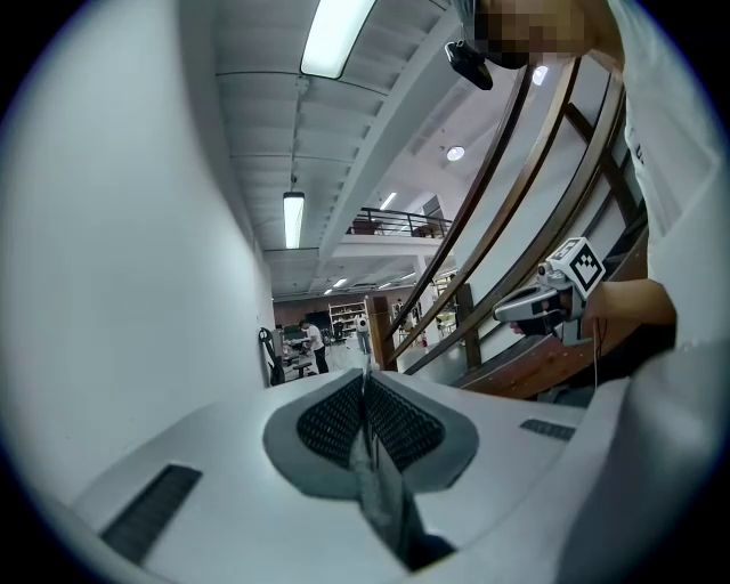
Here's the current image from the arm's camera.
Input: how far between the surface at (x=378, y=334) and the surface at (x=250, y=362)
Output: 1.3 metres
Input: Let me know the depth of the surface at (x=250, y=362).
Output: 1.4 metres
Input: The surface at (x=378, y=334) — depth?
Output: 1.5 metres
Input: Which sits closer to the camera, the surface at (x=326, y=323) or the surface at (x=477, y=356), in this frame?
Output: The surface at (x=477, y=356)
Input: Report the point-to-point distance between the surface at (x=264, y=350) and the surface at (x=267, y=324).
Output: 0.7 metres
Input: So how far away from us is the surface at (x=267, y=324) in this picture?
Output: 2.7 metres
Input: What distance is the surface at (x=317, y=201) from the camera at?
Output: 1.9 metres
Input: What is the distance between the camera and the surface at (x=264, y=350)?
Output: 2.1 metres
